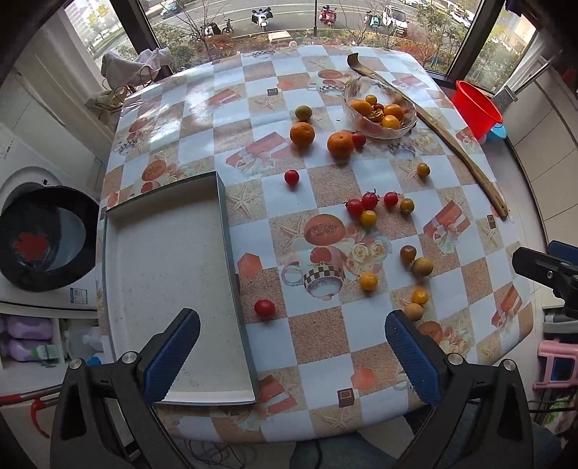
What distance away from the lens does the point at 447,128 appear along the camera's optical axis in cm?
32.1

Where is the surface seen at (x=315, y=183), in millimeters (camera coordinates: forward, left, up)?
(299, -33, 88)

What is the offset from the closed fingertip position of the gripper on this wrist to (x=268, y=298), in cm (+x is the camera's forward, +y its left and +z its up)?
(13.6, 2.7, -2.9)

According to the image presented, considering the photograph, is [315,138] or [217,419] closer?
[217,419]

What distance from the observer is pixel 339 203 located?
0.954 ft

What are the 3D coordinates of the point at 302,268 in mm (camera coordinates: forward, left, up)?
(273, -14, -27)

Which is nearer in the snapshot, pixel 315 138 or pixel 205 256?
pixel 205 256

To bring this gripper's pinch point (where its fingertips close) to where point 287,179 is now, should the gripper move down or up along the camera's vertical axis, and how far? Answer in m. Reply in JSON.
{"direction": "up", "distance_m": 0.125}

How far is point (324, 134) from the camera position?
12.56 inches

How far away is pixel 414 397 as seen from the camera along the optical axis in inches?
8.63

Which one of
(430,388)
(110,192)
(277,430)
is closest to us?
(430,388)

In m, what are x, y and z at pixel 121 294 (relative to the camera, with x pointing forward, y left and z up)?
(0.267, 0.265, -0.075)

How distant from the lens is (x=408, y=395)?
22.1cm

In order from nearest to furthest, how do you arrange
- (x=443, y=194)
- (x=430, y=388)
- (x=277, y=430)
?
(x=430, y=388) → (x=277, y=430) → (x=443, y=194)

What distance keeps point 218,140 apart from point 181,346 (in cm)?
33.0

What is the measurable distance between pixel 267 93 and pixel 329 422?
1.770ft

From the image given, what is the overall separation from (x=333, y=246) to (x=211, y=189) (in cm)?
18.7

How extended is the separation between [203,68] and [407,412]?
0.769 metres

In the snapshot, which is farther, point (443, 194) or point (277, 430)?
point (443, 194)

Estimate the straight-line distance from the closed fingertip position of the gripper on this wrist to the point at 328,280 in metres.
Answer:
0.146

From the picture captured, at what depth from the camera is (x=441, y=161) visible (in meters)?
0.305

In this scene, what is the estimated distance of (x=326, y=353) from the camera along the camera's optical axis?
0.814ft

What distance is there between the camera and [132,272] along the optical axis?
27.4 centimetres

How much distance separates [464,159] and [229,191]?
1.365 ft

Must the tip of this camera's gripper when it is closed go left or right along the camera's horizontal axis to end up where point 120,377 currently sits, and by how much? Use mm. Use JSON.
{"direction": "left", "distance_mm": 60}

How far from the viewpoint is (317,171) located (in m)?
0.303

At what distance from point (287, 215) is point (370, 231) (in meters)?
0.111
